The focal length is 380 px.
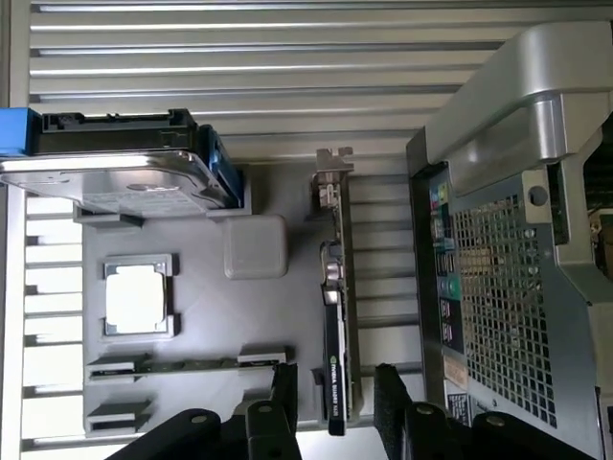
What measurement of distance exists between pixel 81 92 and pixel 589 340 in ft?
1.280

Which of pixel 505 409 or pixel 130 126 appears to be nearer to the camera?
pixel 130 126

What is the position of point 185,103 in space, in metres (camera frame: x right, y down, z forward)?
(-0.104, -0.114, 0.326)

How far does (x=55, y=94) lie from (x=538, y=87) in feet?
1.186

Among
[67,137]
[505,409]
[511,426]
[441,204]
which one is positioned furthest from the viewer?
[441,204]

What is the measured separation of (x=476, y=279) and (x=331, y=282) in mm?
92

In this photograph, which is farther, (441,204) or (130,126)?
(441,204)

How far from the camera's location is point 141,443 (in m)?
0.083

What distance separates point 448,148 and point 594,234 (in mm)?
167

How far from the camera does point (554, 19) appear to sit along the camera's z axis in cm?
34.3

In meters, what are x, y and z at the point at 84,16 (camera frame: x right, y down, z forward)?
(-0.195, -0.193, 0.330)

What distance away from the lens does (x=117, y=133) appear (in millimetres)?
162

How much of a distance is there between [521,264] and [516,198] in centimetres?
3.3

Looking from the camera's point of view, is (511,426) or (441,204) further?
(441,204)

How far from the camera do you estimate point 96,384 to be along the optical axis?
29.4 cm

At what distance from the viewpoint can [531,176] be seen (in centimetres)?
16.7

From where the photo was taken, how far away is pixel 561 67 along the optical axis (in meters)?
0.156

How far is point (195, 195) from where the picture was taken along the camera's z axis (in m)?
0.230

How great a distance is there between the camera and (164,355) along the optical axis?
299 mm

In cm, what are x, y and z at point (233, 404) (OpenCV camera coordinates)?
(-5.8, 13.5, 29.8)

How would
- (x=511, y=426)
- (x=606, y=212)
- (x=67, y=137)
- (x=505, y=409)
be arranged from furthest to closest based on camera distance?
(x=606, y=212) → (x=505, y=409) → (x=67, y=137) → (x=511, y=426)

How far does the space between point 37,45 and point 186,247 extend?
0.734 feet

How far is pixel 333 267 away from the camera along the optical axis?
236mm
